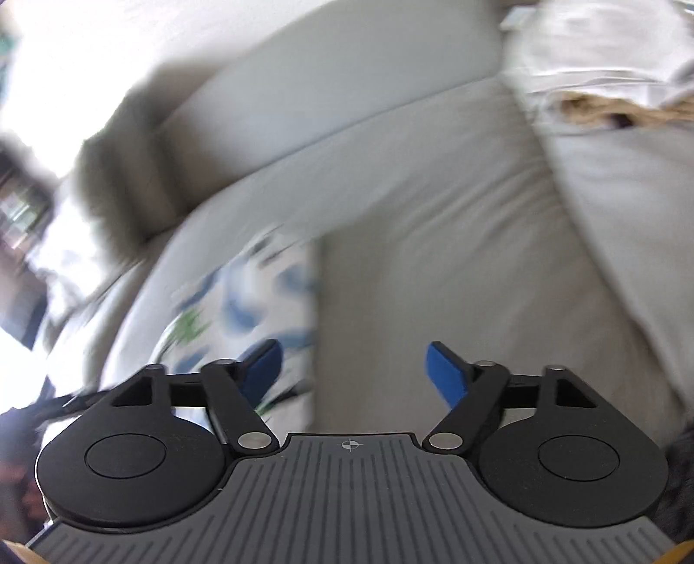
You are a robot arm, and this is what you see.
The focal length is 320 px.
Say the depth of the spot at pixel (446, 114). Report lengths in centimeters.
42.7cm.
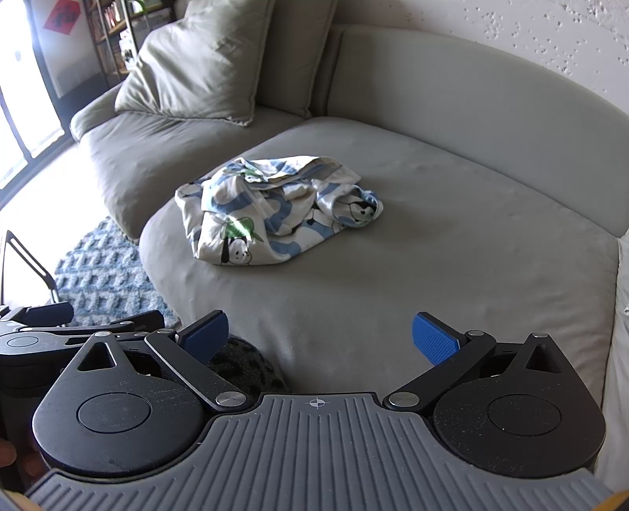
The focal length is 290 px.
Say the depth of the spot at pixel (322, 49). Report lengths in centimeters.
65.7cm.
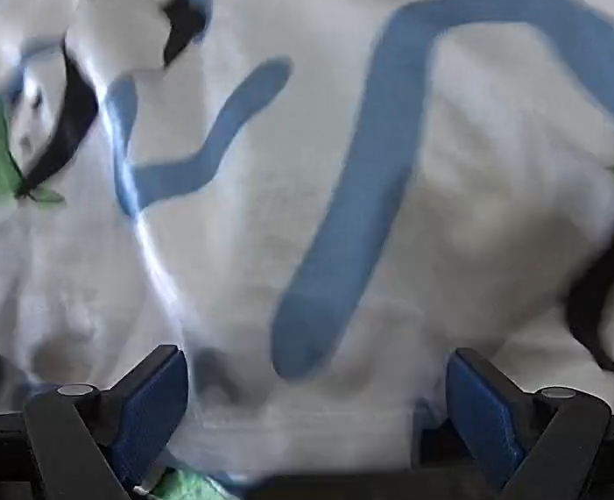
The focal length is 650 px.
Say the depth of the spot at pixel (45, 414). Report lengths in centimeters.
8.7cm.
